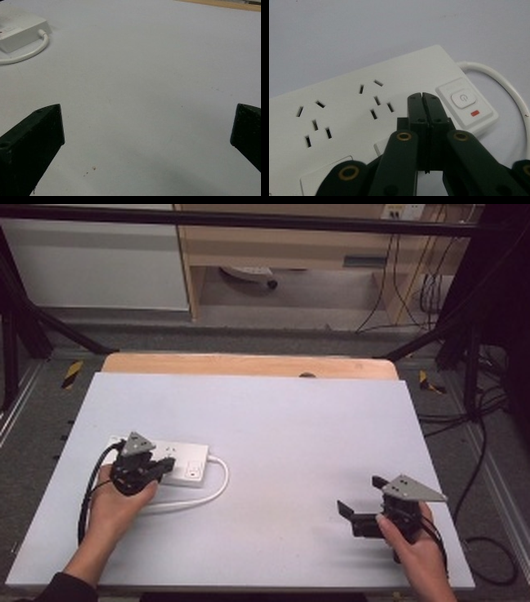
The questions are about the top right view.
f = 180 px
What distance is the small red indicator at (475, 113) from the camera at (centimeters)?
12.6

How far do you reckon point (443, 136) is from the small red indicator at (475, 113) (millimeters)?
59

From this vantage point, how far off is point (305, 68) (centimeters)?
17.3

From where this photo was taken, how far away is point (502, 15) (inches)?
9.2

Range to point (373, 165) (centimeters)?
6.7

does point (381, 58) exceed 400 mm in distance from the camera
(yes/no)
no

